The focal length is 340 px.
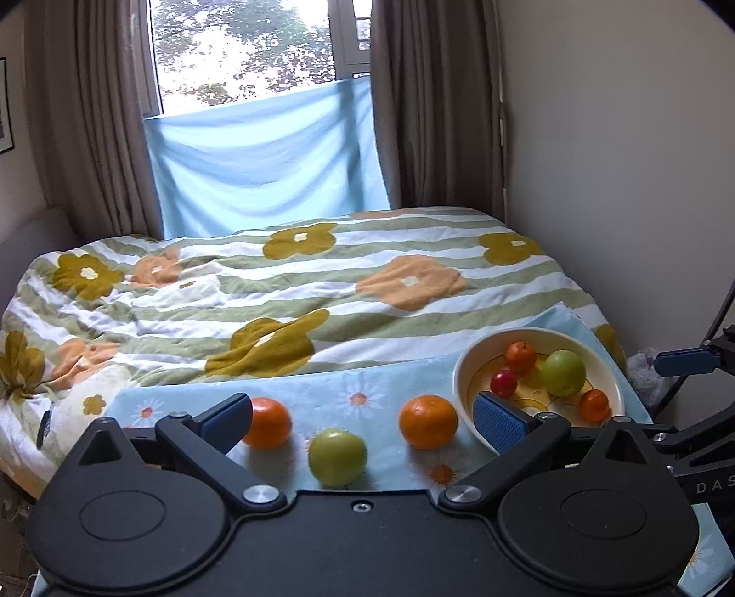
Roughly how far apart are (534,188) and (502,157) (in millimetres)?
244

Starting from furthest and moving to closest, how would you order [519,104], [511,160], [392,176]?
[392,176]
[511,160]
[519,104]

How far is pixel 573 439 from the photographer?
0.08 meters

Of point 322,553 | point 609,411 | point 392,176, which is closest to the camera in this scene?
point 322,553

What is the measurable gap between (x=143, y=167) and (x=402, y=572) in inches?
69.22

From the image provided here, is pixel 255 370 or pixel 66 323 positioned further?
pixel 66 323

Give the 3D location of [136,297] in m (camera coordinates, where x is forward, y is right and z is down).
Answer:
(1.010, -0.783, -0.073)

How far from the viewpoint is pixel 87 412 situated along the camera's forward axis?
587mm

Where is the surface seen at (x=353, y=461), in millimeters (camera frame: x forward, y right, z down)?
(281, -6, 125)

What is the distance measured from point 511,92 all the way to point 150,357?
5.170 ft

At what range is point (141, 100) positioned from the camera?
1.12 metres

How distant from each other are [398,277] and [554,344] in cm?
59.1

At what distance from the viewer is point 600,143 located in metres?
0.71

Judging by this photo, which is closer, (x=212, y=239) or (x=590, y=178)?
(x=590, y=178)

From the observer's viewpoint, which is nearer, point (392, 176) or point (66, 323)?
point (66, 323)

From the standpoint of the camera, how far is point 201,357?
0.76 m

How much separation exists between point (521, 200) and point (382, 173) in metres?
0.63

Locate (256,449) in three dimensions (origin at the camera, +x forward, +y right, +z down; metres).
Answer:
(0.337, -0.112, 0.141)

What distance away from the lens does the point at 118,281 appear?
42.05 inches

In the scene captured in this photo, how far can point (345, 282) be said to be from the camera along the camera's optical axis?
0.95 meters

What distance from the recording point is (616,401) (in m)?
0.29

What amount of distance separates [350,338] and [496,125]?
1.14 metres

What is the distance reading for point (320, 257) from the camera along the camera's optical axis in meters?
1.07
